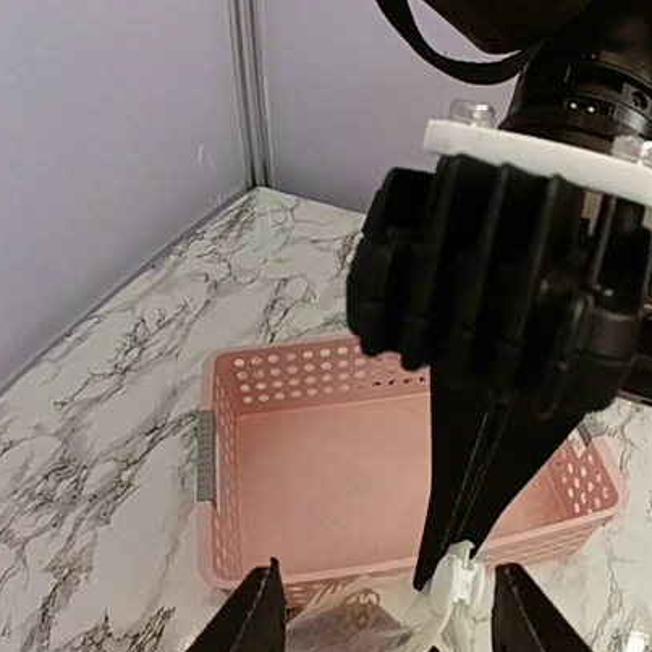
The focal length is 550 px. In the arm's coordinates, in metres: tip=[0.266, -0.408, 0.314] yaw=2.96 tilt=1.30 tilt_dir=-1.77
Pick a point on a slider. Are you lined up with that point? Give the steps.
Slider: at (453, 584)
Spot straight below the gripper: below the image
Offset right in the image: about 0.017 m
Offset up in the image: about 0.012 m
Image right, in the arm's axes = (cos(yaw), sin(yaw)) = (cos(2.96), sin(2.96)) = (-0.984, 0.181)
Image up, in the arm's axes = (-sin(yaw), cos(yaw)) = (-0.181, -0.984)
Move = offset right * image right + offset up * image up = 0.017 * (-0.984, 0.181) + 0.012 * (-0.181, -0.984) = (-0.019, -0.009) m
Goal = tip + move = (0.266, -0.408) + (-0.019, -0.009) = (0.247, -0.417) m
Distance to move = sqrt((-0.019)^2 + (-0.009)^2) = 0.021 m
Lined up (within 0.02 m)? 0.021 >= 0.02, so no
